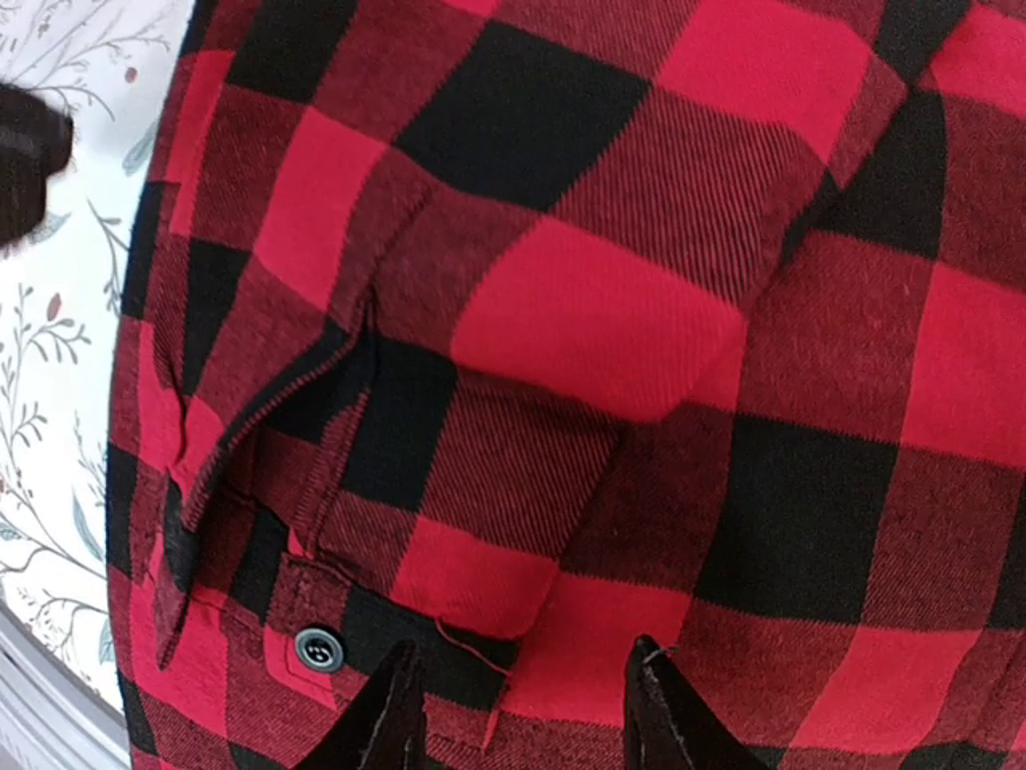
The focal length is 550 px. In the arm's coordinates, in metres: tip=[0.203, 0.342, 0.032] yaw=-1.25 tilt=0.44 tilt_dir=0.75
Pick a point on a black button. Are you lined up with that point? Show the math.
Black button: pixel (318, 648)
Going straight down, the gripper lands at: (535, 629)
Gap right in the image: about -0.050 m
Gap up in the image: about -0.009 m
Image right, in the arm's axes = (cos(yaw), sin(yaw)) = (cos(-1.25), sin(-1.25)) = (0.315, -0.949)
Image up, in the arm's axes = (-sin(yaw), cos(yaw)) = (0.949, 0.315)
Move = gap right * image right + gap up * image up = -0.050 * (0.315, -0.949) + (-0.009) * (0.949, 0.315) = (-0.024, 0.045) m
New position = tip + move = (0.203, 0.342) + (-0.024, 0.045) = (0.179, 0.387) m
Length of the move = sqrt((-0.024)^2 + 0.045^2) = 0.051 m
Lined up (within 0.02 m)? 0.051 >= 0.02, so no
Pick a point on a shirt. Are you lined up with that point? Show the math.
Shirt: pixel (561, 329)
Going straight down, the gripper lands at: (535, 629)
Gap right in the image: about 0.008 m
Gap up in the image: about 0.061 m
Image right, in the arm's axes = (cos(yaw), sin(yaw)) = (cos(-1.25), sin(-1.25)) = (0.315, -0.949)
Image up, in the arm's axes = (-sin(yaw), cos(yaw)) = (0.949, 0.315)
Move = gap right * image right + gap up * image up = 0.008 * (0.315, -0.949) + 0.061 * (0.949, 0.315) = (0.060, 0.012) m
New position = tip + move = (0.203, 0.342) + (0.060, 0.012) = (0.263, 0.354) m
Length of the move = sqrt(0.060^2 + 0.012^2) = 0.061 m
Lined up (within 0.02 m)? 0.061 >= 0.02, so no
